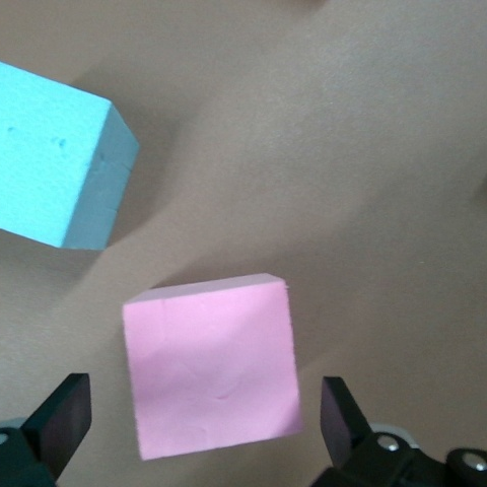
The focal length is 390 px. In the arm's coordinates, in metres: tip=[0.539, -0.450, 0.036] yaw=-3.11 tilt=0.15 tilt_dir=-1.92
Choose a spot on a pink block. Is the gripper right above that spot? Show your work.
Pink block: pixel (211, 364)
Going straight down, the gripper lands at: (206, 396)
Error right in the image ≈ 0.003 m
Error up in the image ≈ 0.018 m
Image right, in the arm's axes = (cos(yaw), sin(yaw)) = (cos(-3.11), sin(-3.11)) = (-1.000, -0.032)
Image up, in the arm's axes = (-sin(yaw), cos(yaw)) = (0.032, -1.000)
Move = error right × image right + error up × image up = 0.003 × (-1.000, -0.032) + 0.018 × (0.032, -1.000) = (-0.002, -0.018) m
Goal = tip + move = (0.539, -0.450) + (-0.002, -0.018) = (0.537, -0.468) m
Distance to move = √((-0.002)² + (-0.018)²) = 0.018 m
Lined up (within 0.02 m)? 0.018 < 0.02, so yes
